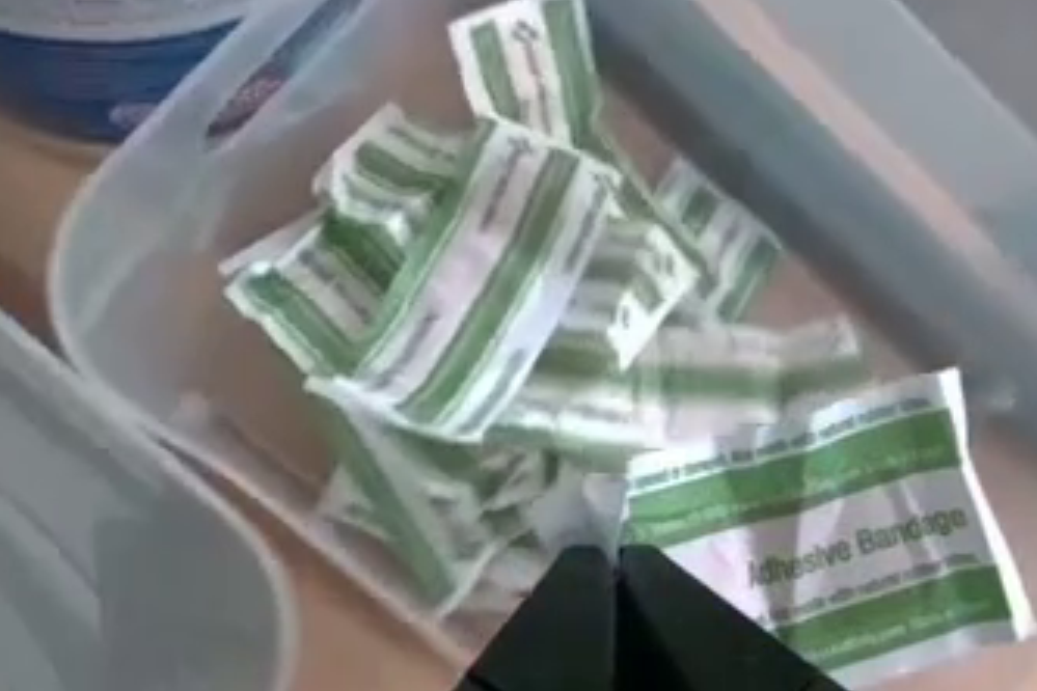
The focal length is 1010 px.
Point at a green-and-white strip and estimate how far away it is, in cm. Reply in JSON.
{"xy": [484, 287], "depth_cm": 20.5}
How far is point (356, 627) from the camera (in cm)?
22.6
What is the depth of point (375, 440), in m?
0.210
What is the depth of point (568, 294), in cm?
20.9
